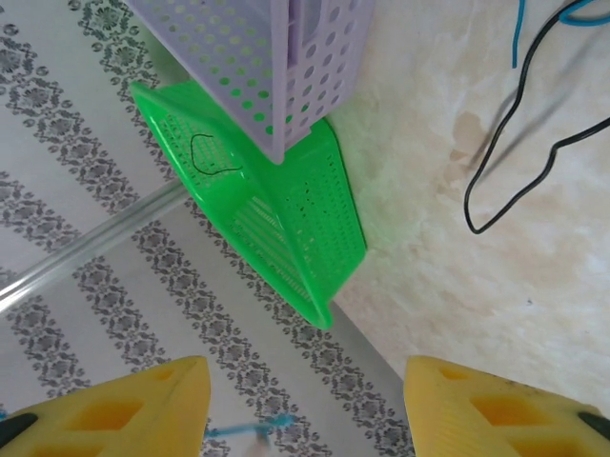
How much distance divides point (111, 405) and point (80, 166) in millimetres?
680

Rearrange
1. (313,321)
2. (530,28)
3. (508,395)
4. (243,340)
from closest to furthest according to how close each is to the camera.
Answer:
(508,395), (530,28), (313,321), (243,340)

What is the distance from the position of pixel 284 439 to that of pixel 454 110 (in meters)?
0.64

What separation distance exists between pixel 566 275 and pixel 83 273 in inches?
32.26

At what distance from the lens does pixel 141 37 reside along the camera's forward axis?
538mm

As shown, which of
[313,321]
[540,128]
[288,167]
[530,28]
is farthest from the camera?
[313,321]

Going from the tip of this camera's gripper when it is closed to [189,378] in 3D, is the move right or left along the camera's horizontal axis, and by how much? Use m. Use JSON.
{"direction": "left", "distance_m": 0.026}

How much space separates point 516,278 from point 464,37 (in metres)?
0.17

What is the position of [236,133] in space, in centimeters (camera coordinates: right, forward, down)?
(-5.1, 27.9, -7.4)

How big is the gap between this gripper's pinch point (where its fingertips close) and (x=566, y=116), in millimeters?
166

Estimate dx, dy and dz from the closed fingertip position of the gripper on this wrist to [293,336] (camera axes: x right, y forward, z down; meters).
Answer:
(-0.024, 0.643, 0.169)

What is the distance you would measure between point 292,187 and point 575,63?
0.20 meters

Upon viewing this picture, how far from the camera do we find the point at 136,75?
0.58 m

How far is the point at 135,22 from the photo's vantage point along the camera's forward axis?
0.52 metres

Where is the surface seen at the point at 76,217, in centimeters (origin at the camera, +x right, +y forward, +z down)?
(-44.1, 71.8, -2.9)

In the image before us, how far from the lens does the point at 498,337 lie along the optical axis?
325 mm

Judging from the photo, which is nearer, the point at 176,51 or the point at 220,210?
the point at 176,51

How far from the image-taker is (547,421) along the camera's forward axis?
62mm

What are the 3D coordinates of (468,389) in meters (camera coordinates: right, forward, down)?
(0.031, 0.072, 0.030)

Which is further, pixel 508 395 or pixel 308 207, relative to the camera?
pixel 308 207

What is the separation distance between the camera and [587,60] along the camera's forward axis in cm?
15.0

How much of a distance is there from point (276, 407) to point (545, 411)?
690 mm

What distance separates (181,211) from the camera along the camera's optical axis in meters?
0.83

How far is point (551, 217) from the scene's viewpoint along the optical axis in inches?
8.20

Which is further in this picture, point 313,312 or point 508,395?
point 313,312

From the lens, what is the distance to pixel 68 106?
1.782 feet

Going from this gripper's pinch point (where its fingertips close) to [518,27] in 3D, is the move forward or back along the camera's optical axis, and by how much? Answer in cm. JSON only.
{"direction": "forward", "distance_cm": 6.8}
